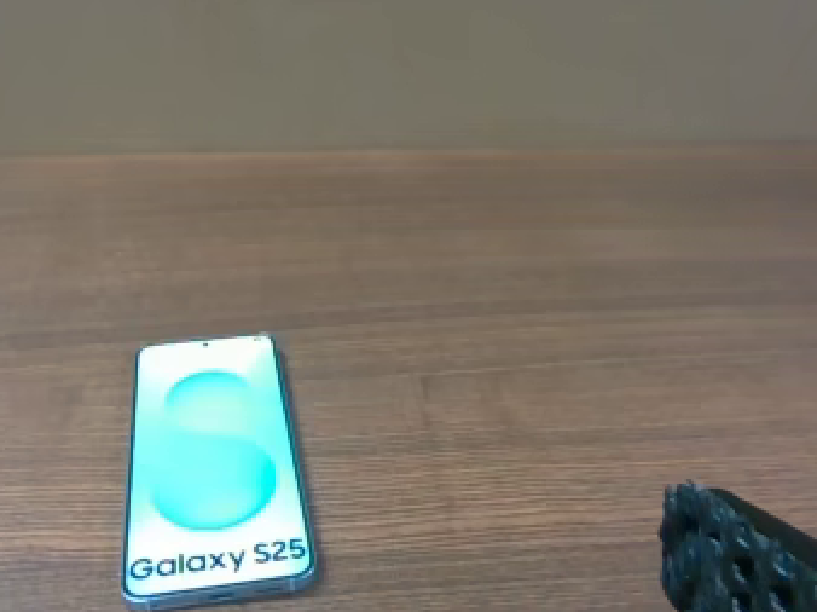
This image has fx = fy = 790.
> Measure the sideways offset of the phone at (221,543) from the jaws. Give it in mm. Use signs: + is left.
34
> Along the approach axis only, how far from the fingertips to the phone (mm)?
139
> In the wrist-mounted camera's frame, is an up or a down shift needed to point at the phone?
down
